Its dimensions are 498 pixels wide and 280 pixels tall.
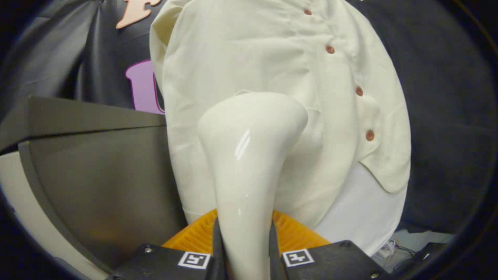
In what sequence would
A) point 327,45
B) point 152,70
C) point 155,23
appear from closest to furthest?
point 155,23, point 327,45, point 152,70

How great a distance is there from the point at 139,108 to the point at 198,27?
1.452 feet

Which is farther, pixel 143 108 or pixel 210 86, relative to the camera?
pixel 143 108

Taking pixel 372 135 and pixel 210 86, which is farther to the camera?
pixel 372 135

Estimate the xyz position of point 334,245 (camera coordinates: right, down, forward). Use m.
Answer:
(0.046, 0.064, 0.066)

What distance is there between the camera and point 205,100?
176 millimetres

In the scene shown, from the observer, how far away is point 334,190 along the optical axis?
18.9cm

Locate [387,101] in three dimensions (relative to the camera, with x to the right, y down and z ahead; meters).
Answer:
(0.235, -0.073, 0.217)

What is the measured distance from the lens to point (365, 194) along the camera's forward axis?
0.654ft

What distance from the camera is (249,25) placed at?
0.598 feet

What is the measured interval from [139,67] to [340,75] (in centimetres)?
59.3

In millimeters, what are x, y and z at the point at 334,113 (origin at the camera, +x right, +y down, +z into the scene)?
(108, -38, 195)

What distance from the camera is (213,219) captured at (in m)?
0.117

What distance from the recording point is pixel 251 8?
0.600 ft

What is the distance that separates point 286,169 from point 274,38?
0.625 ft

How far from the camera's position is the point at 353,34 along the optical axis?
0.696ft

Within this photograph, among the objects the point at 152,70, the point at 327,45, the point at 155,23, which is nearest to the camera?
the point at 155,23

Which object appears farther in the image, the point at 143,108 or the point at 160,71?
the point at 143,108

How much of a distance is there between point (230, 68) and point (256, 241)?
190 mm

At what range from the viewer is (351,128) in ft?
0.634

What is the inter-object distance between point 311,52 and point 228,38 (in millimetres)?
113

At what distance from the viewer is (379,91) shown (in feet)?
0.711

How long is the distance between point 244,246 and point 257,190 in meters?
0.045
